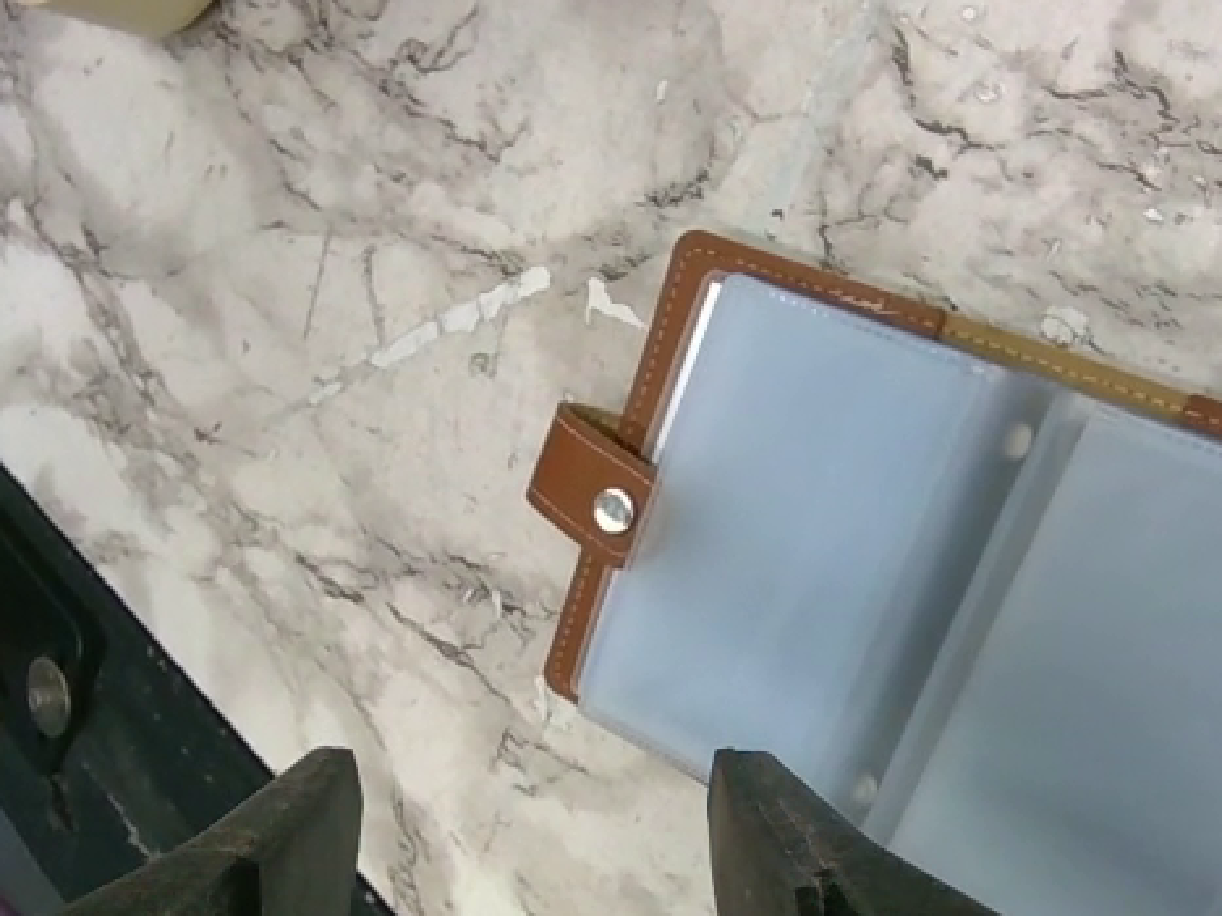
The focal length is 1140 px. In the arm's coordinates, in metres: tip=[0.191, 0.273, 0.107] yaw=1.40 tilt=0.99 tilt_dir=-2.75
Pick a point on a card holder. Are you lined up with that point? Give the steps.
Card holder: pixel (1139, 642)
Going straight down, the gripper lands at: (827, 694)
Error right in the image ≈ 0.054 m
Error up in the image ≈ 0.012 m
Image right, in the arm's axes = (cos(yaw), sin(yaw)) = (cos(1.40), sin(1.40)) = (0.170, 0.985)
Image up, in the arm's axes = (-sin(yaw), cos(yaw)) = (-0.985, 0.170)
Move = error right × image right + error up × image up = 0.054 × (0.170, 0.985) + 0.012 × (-0.985, 0.170) = (-0.003, 0.055) m
Target = tip + move = (0.191, 0.273) + (-0.003, 0.055) = (0.188, 0.328) m
Length of the move = √((-0.003)² + 0.055²) = 0.055 m
Lined up (within 0.02 m)? 0.055 ≥ 0.02, so no
